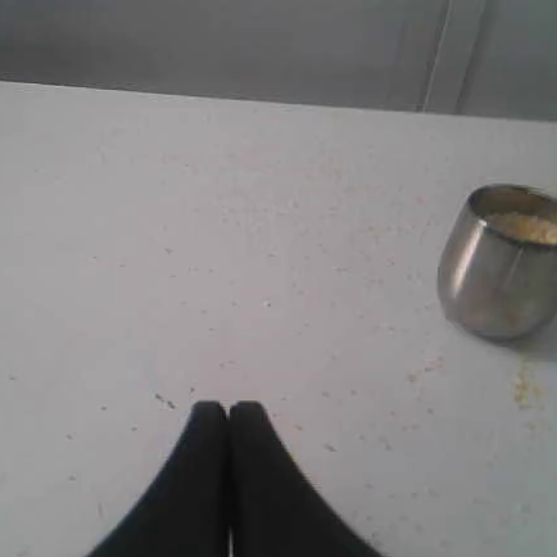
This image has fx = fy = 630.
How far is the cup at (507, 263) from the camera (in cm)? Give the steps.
Physical size: about 9.6 cm
Edge pixels: (481, 338), (535, 189)
Size in the image = sqrt((535 - 481)^2 + (338 - 189)^2) = 158 px
Depth = focal length * physical size / size in the image = 630 * 9.6 / 158 = 38.3 cm
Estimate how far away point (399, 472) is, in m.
0.30
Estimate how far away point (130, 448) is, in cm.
30.4
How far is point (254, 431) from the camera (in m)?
0.10
